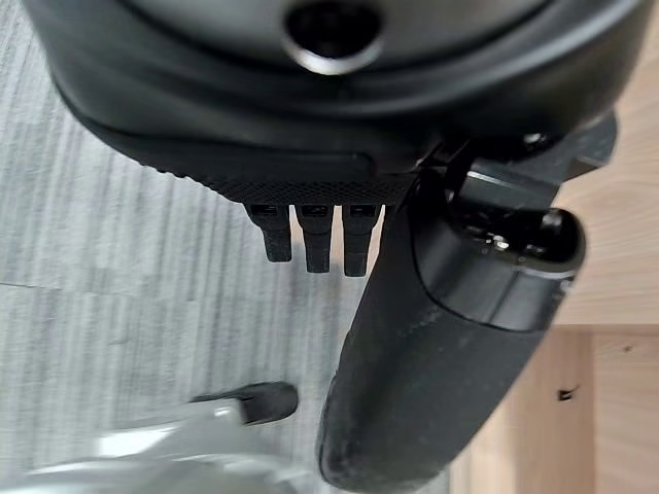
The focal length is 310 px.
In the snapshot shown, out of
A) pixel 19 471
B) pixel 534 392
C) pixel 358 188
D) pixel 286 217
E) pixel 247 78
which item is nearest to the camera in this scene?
pixel 247 78

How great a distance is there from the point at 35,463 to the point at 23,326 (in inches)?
8.15

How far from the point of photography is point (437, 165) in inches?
2.39

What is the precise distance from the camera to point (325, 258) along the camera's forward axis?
17.7cm

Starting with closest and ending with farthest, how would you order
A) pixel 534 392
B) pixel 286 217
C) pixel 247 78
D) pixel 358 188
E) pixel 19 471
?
1. pixel 247 78
2. pixel 358 188
3. pixel 286 217
4. pixel 19 471
5. pixel 534 392

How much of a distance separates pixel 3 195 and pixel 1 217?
0.036 meters

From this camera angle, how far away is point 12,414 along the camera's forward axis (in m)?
0.456

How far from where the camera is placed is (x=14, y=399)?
1.505 ft

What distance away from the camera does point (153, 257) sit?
1.737 feet

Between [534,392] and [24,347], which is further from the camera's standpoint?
[534,392]

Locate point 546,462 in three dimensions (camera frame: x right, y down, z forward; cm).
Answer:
(39.1, 39.5, 60.1)

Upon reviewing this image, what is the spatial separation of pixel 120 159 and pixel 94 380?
365 millimetres

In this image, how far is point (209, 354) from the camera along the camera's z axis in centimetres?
53.5

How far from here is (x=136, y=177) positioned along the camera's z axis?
0.536 m

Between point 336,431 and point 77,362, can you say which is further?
point 77,362

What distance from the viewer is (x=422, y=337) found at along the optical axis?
0.061m

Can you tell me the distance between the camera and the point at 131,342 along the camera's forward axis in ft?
1.669

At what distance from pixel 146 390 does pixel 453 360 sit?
59.5 cm

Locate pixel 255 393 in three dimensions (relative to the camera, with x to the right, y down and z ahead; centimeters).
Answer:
(-14.6, 22.3, 51.6)

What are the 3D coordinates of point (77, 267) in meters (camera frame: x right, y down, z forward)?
(-0.429, 0.013, 0.501)

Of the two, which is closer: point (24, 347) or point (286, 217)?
point (286, 217)

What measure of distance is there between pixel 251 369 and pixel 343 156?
22.12 inches

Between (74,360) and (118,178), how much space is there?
0.302 m
